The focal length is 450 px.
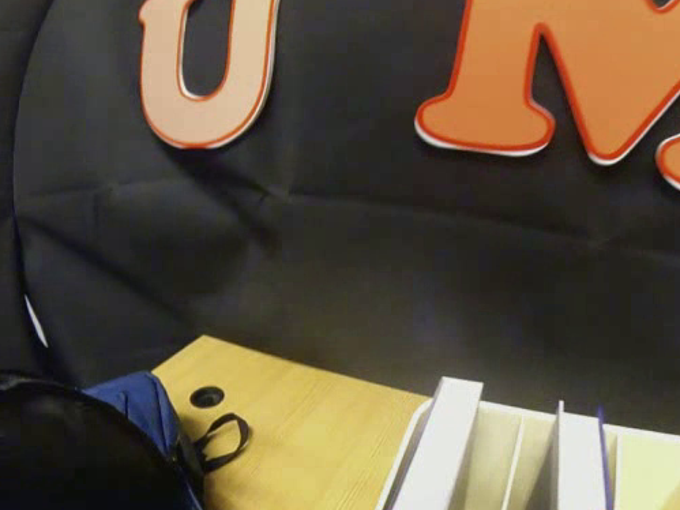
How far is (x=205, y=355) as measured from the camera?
2.362 ft

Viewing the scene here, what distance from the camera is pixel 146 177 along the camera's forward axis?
57.3 cm

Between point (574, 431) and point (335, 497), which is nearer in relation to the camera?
point (574, 431)

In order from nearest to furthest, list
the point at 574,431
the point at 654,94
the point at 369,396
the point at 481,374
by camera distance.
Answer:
the point at 574,431, the point at 654,94, the point at 481,374, the point at 369,396

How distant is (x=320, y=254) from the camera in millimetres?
503

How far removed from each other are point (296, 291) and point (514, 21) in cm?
42.6

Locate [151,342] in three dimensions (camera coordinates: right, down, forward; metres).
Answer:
(-0.371, 0.166, 0.766)

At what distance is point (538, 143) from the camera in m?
0.325

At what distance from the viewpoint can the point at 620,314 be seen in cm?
35.4

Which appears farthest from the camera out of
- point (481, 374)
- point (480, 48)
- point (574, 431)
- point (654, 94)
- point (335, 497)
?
point (481, 374)

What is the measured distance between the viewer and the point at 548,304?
39.2 cm

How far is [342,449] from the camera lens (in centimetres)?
48.6

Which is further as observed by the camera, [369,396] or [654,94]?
[369,396]

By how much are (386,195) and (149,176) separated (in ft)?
1.181

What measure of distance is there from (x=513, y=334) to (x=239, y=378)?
0.427 meters

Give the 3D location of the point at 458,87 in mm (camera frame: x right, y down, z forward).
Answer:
(88, -165, 337)

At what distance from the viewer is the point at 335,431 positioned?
1.701 feet

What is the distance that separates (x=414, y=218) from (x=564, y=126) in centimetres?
17.4

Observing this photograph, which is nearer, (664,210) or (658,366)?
(664,210)

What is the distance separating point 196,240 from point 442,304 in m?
0.359

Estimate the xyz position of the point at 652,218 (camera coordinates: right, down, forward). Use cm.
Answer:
(25.9, -4.8, 30.0)

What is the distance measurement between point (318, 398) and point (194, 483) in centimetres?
24.0

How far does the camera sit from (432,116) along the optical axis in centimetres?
36.0
